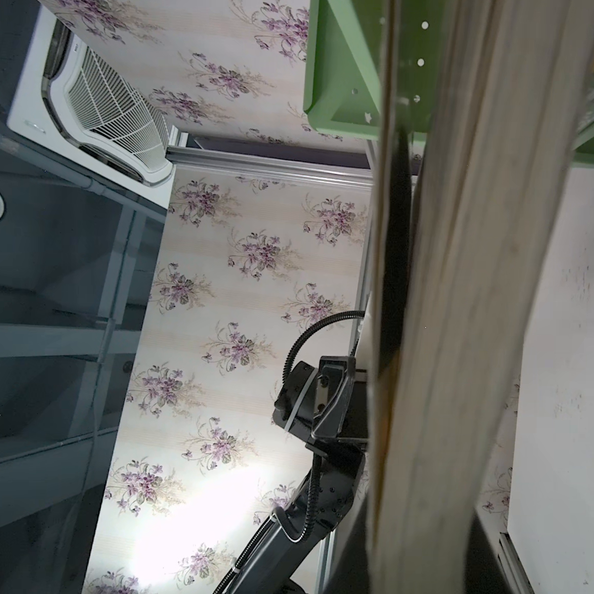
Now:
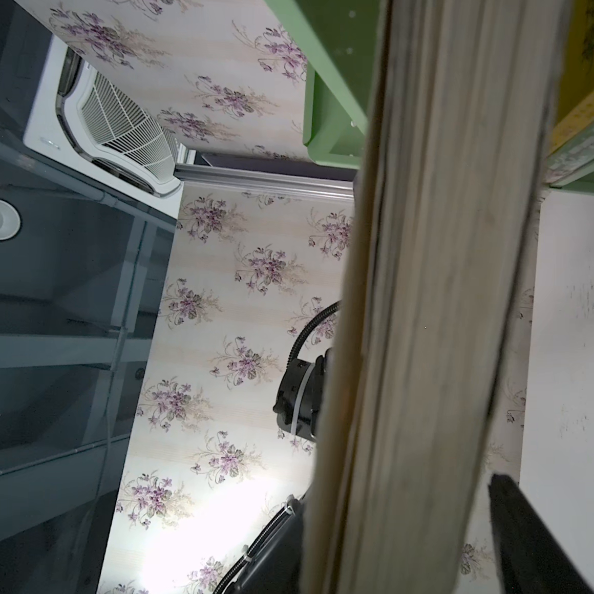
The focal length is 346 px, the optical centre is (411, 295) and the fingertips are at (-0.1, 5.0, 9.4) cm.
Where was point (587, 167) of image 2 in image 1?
[591, 128]
